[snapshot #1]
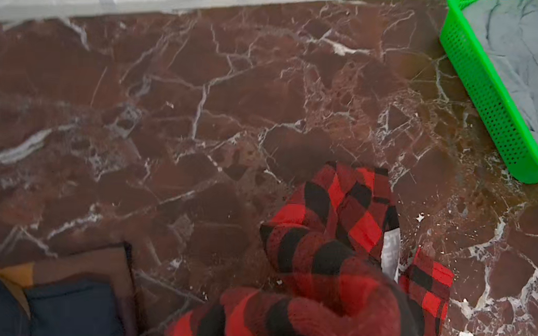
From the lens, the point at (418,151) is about 20.3 in away.
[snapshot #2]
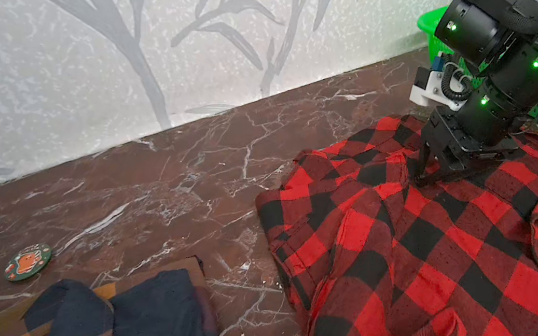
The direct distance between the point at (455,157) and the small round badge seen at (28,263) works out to 20.7 in.
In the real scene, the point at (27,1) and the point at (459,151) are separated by 24.7 in, point to point.
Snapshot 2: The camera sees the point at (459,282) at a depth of 12.7 in.
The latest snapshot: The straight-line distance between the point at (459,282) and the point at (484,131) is 6.0 in.
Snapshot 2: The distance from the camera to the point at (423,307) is 12.3 in.
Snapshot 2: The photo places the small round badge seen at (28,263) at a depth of 19.4 in.
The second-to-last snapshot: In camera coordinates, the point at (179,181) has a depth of 18.9 in.
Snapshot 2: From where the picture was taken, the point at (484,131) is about 13.4 in away.
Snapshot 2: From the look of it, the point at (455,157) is 14.4 in from the camera.
